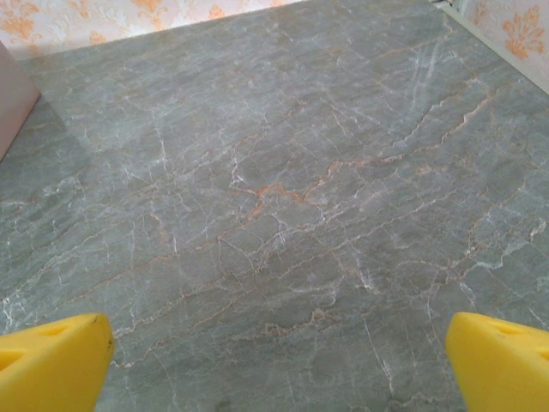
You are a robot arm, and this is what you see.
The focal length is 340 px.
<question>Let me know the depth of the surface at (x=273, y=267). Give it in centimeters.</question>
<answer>17.6 cm.</answer>
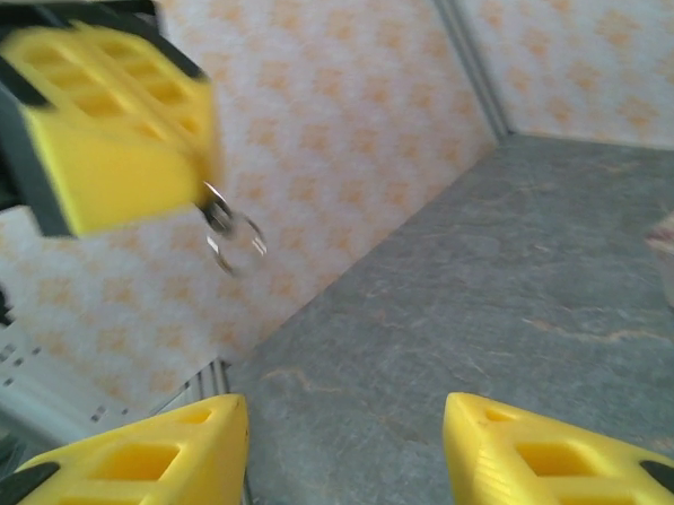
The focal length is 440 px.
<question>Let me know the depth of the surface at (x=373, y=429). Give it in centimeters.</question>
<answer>51.4 cm.</answer>
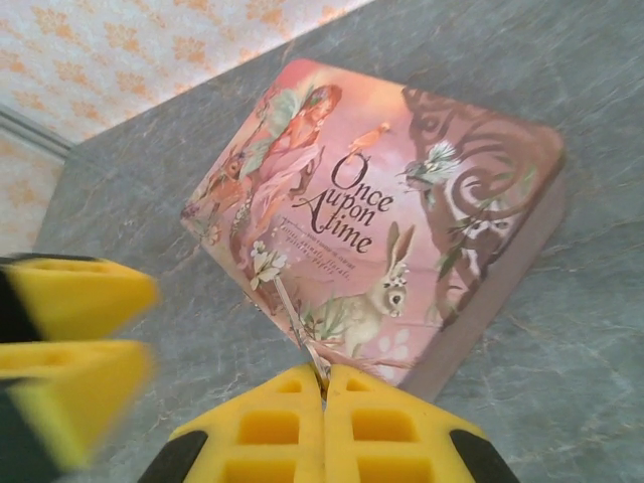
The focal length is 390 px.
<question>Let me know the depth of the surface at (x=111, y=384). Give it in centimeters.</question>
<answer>13.4 cm.</answer>
